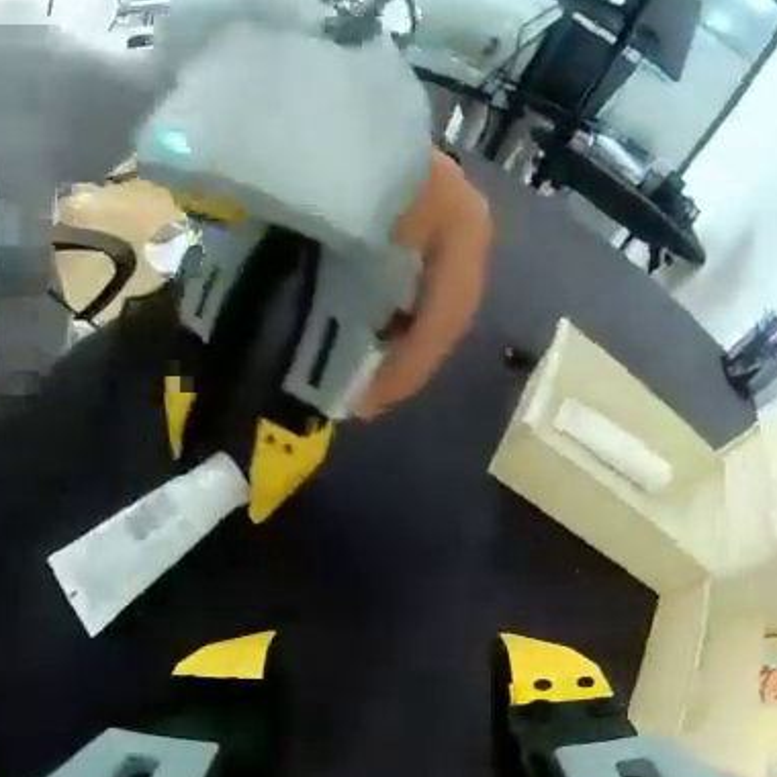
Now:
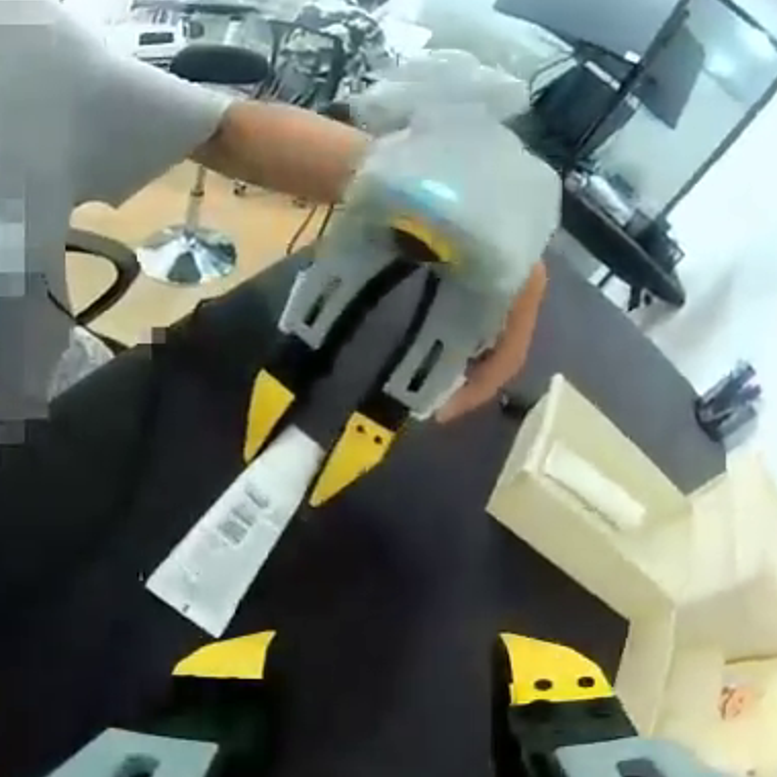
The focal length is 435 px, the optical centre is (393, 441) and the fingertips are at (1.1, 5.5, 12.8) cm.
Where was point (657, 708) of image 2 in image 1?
[689, 693]
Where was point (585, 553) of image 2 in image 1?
[606, 518]
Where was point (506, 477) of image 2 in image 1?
[510, 435]
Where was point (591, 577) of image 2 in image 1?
[614, 546]
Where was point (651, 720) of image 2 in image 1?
[681, 708]
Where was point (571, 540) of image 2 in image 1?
[589, 505]
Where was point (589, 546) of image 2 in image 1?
[610, 511]
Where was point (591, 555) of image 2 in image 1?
[613, 520]
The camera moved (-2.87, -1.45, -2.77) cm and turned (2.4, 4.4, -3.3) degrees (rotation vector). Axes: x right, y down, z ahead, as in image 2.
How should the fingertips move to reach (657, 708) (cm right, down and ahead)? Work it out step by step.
Same point in image 1: (689, 693)
Lens distortion: too large to triangulate
Depth ≈ 22.4 cm
Right of the camera ≈ 18.9 cm
Down from the camera ≈ 19.2 cm
Offset = (right, down, depth) - fingertips = (18.9, 19.2, 22.4) - (1.1, 5.5, 12.8) = (17.8, 13.7, 9.6) cm
Is that point where the fingertips would close? no
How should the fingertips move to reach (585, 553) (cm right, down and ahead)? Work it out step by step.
Same point in image 1: (606, 518)
Lens distortion: too large to triangulate
Depth ≈ 29.5 cm
Right of the camera ≈ 14.4 cm
Down from the camera ≈ 8.4 cm
Offset = (right, down, depth) - fingertips = (14.4, 8.4, 29.5) - (1.1, 5.5, 12.8) = (13.3, 2.9, 16.7) cm
Is that point where the fingertips would close? no
